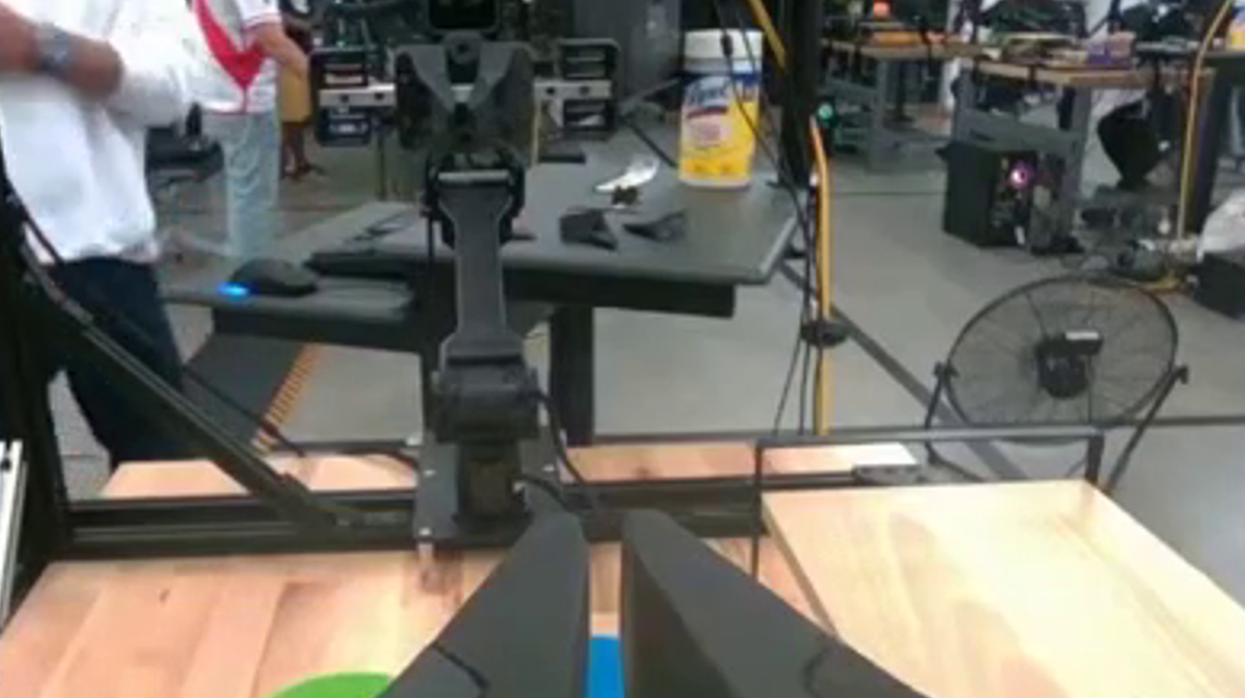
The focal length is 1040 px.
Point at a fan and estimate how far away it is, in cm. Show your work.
Pixel: (1060, 360)
Opposite edges: (965, 331), (1164, 402)
Span in pixels = sqrt((1164 - 965)**2 + (402 - 331)**2) = 211 px
Physical span ~ 52.4 cm
Depth = focal length * physical span / span in pixels = 1040 * 52.4 / 211 = 258.3 cm
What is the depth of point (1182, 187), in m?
4.314
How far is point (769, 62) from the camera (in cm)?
145.3
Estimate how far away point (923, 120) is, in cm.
616.0
